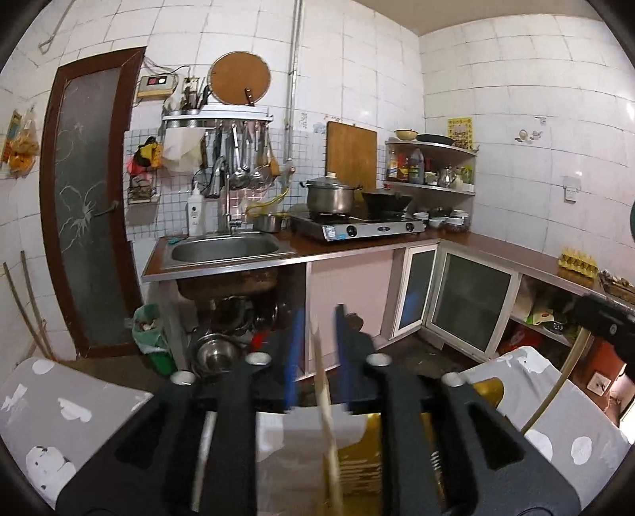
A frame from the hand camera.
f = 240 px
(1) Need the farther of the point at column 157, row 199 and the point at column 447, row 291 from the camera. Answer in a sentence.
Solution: Between the point at column 157, row 199 and the point at column 447, row 291, the greater distance from the camera belongs to the point at column 447, row 291.
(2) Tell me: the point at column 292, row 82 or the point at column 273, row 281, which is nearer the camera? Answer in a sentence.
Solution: Between the point at column 292, row 82 and the point at column 273, row 281, the one more in the foreground is the point at column 273, row 281.
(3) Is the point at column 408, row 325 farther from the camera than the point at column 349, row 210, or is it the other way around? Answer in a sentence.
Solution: Between the point at column 408, row 325 and the point at column 349, row 210, the object deeper in the scene is the point at column 408, row 325.
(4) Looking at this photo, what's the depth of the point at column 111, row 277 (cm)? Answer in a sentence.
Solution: The point at column 111, row 277 is at a depth of 102.3cm.
